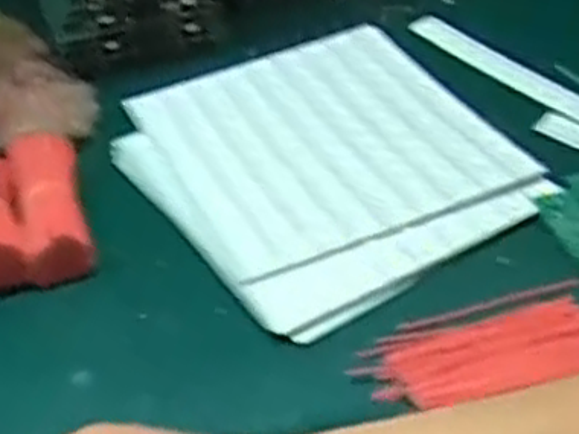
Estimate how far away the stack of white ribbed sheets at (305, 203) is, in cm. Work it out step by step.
Endpoints: (110, 152), (554, 189)
Physical size ≈ 30.5 cm
Apparent size = √((554 - 110)² + (189 - 152)²) = 446 px
Focal length ≈ 1000 px
Distance = focal length · physical size / apparent size = 1000 · 30.5 / 446 = 68.4 cm
